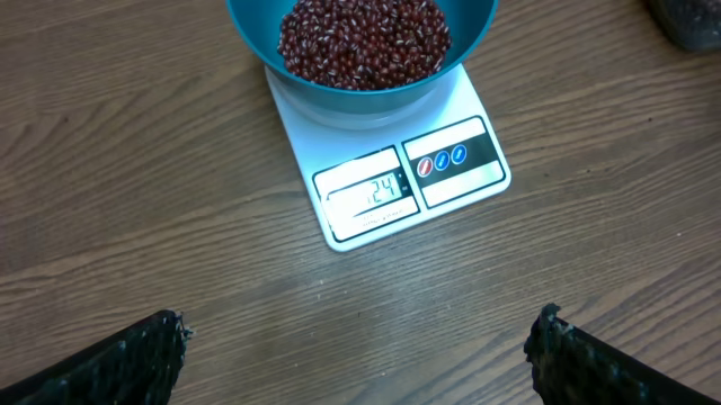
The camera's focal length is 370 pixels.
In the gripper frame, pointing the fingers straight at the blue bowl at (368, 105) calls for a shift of 0.5 cm right and 2.7 cm up.
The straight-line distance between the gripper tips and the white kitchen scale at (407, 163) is 19.9 cm.
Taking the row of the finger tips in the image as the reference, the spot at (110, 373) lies below it.
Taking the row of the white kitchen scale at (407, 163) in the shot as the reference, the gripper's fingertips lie below it.
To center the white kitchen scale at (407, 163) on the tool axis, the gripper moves 3.5 cm right and 2.4 cm down.
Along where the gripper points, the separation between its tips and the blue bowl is 15.9 cm.
